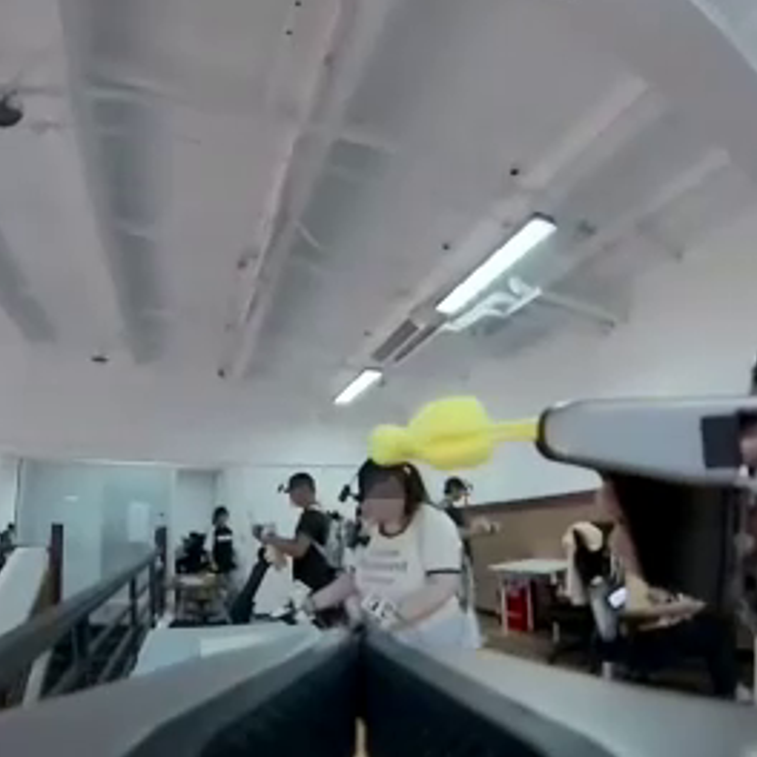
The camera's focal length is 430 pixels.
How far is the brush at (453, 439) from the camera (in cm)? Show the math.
Real span ≈ 3.4 cm
Edges: (453, 397), (453, 471)
Span in the image = 471 - 397 = 74 px
Depth = focal length × real span / span in the image = 430 × 3.4 / 74 = 19.8 cm
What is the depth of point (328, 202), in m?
3.075
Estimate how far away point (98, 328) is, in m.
5.001
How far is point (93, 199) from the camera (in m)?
2.682
